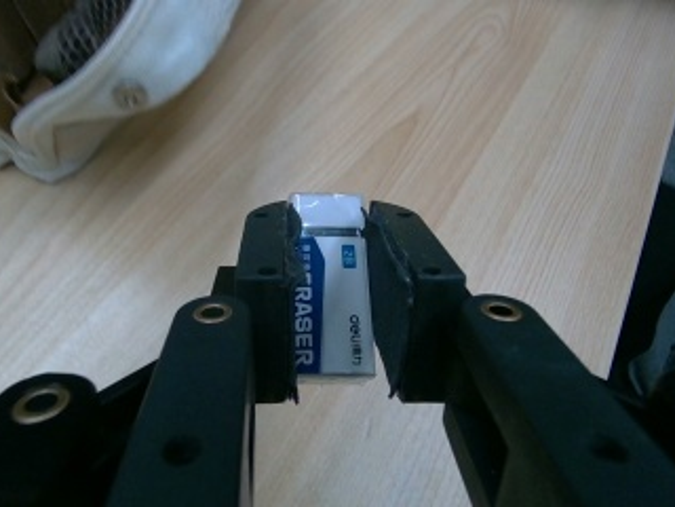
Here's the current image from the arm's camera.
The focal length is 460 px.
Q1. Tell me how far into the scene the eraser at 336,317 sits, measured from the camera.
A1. Approximately 102 mm.

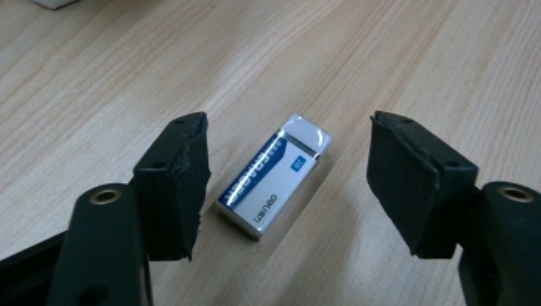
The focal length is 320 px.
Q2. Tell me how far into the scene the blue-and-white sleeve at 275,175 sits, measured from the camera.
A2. Approximately 105 mm.

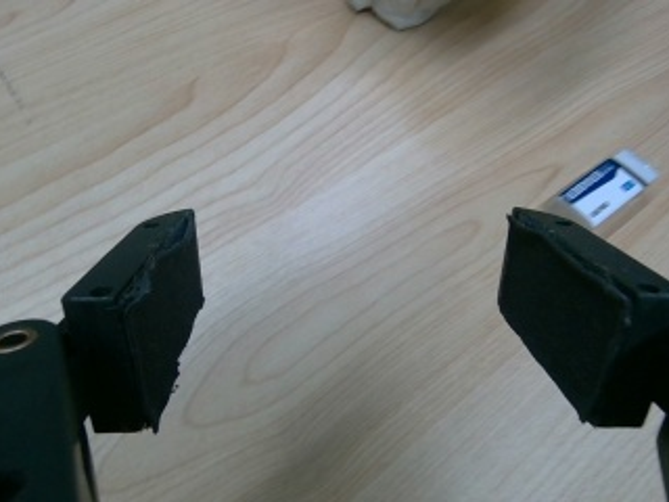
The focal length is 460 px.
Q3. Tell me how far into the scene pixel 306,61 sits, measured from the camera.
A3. Approximately 217 mm.

